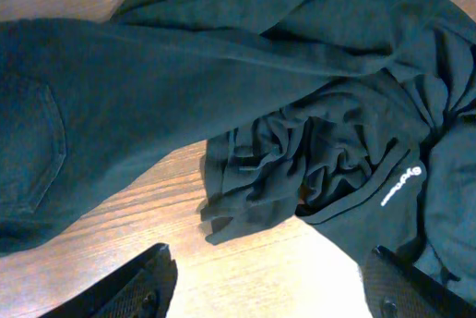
Q1. Compute the distance from the fingertips to the small white logo near (402, 181).
A1. ~0.227 m

